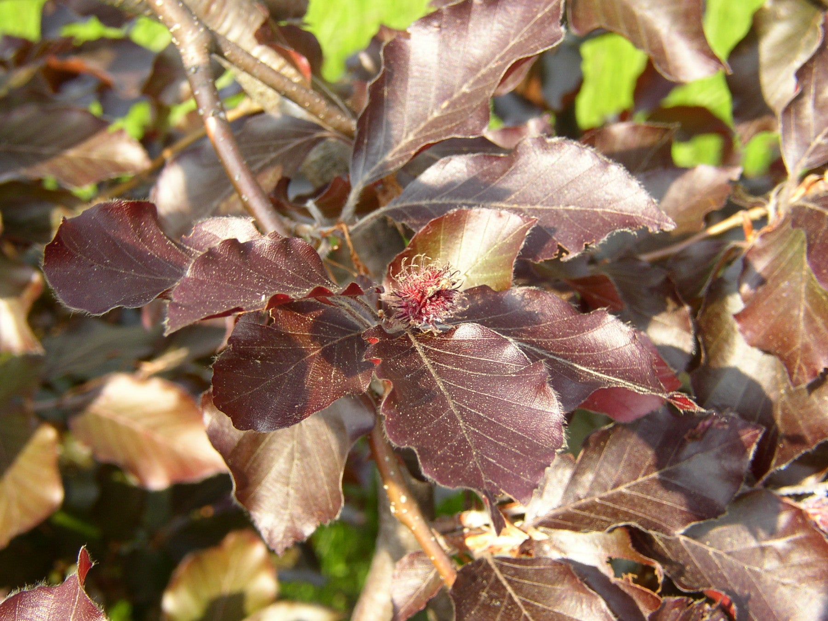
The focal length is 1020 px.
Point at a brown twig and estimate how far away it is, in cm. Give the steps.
Position in the image: (408, 504)
Edge pixels: (372, 431), (450, 587)
Size in pixels = √((450 − 372)² + (587 − 431)²) = 174 px
Physical size ≈ 4.2 cm
Depth = focal length × physical size / size in pixels = 1020 × 4.2 / 174 = 24.6 cm
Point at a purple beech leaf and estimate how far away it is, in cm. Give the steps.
Position in the image: (538, 194)
Edge pixels: (379, 211), (672, 223)
Size in pixels = √((672 − 379)² + (223 − 211)²) = 293 px
Physical size ≈ 6.9 cm
Depth = focal length × physical size / size in pixels = 1020 × 6.9 / 293 = 24.0 cm
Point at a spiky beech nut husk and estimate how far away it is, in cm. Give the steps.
Position in the image: (424, 294)
Edge pixels: (389, 309), (460, 278)
Size in pixels = √((460 − 389)² + (309 − 278)²) = 77 px
Physical size ≈ 1.7 cm
Depth = focal length × physical size / size in pixels = 1020 × 1.7 / 77 = 22.5 cm
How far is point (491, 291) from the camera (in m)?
0.224
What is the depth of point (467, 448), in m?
0.201
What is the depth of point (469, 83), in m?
0.254
